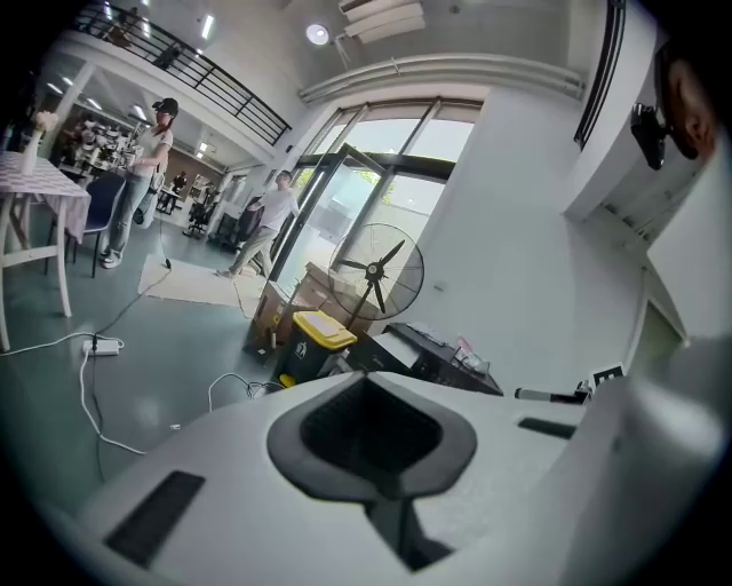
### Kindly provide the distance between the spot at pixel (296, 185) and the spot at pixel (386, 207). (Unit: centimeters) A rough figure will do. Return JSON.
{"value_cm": 242}

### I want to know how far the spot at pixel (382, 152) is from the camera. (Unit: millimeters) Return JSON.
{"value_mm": 2330}

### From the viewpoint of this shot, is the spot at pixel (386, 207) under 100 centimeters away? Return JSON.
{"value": false}

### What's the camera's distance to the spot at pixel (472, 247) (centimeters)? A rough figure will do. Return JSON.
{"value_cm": 132}

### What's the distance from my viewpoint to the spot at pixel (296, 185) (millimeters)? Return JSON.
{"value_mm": 3339}

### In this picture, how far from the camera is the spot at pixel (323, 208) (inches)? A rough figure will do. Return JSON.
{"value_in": 85}

